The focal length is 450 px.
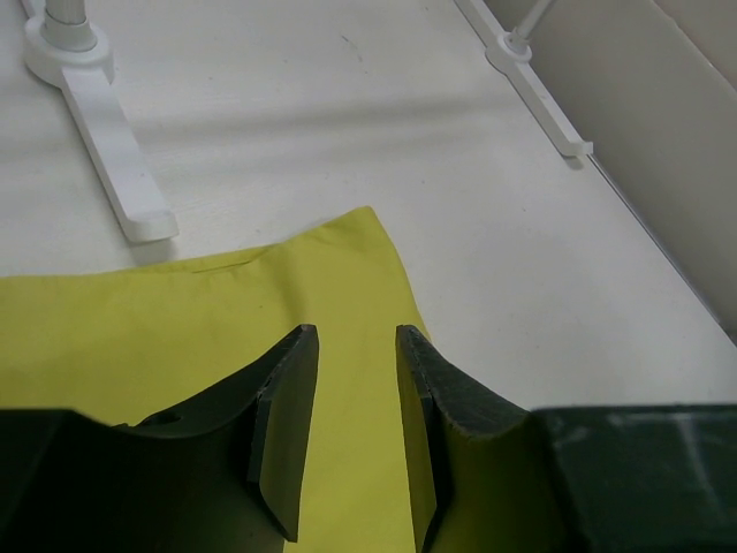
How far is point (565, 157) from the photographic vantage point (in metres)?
0.576

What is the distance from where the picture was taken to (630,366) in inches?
17.54

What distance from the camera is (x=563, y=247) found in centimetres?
49.2

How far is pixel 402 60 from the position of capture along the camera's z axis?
54.0 cm

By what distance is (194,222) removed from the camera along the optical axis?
0.340 meters

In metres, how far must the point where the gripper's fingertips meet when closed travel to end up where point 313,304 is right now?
0.172

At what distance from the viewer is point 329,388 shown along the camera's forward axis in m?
0.290

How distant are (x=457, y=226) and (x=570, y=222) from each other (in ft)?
0.534

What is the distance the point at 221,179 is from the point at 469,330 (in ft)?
0.799

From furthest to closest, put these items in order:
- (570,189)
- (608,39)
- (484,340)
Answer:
1. (608,39)
2. (570,189)
3. (484,340)

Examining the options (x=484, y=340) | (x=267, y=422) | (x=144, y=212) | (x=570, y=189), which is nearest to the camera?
(x=267, y=422)

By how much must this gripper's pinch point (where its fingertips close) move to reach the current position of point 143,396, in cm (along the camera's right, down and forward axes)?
(-12.0, 4.7, 9.8)

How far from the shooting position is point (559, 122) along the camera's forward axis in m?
0.573

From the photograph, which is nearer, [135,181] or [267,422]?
[267,422]

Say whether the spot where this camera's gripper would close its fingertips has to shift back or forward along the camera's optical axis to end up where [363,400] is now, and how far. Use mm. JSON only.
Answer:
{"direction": "forward", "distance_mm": 150}

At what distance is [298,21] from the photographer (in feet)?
1.641

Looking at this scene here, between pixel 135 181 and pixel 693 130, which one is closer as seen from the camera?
pixel 135 181

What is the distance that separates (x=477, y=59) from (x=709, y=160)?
31.7cm

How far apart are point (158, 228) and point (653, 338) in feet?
1.606

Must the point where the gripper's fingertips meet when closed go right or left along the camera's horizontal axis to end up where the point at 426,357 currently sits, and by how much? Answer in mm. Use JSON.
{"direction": "right", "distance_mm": 19}

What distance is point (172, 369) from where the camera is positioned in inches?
10.28

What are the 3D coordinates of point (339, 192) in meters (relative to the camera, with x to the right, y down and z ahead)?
(-0.029, -0.081, 0.407)

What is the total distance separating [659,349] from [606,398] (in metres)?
0.112

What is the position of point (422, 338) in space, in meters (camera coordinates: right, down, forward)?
(0.014, 0.015, 0.125)

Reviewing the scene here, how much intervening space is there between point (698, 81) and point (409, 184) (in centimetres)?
39.0

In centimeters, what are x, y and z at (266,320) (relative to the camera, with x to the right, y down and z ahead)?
(-7.1, 2.5, 30.4)

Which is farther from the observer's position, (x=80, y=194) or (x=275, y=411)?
(x=80, y=194)
